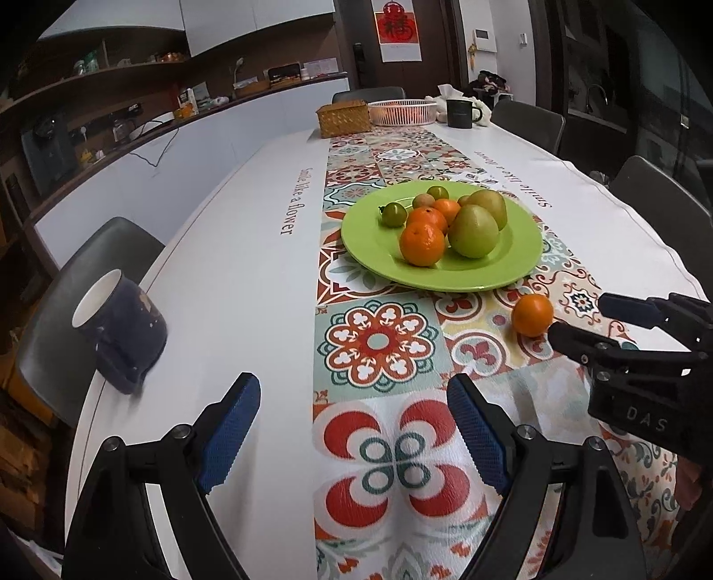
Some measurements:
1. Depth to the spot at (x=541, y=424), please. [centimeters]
The spot at (x=541, y=424) sits about 13.4 cm away.
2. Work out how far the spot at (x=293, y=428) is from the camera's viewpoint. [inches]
Approximately 6.5 in.
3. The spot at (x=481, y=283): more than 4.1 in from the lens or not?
Yes
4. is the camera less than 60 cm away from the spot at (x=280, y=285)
Yes
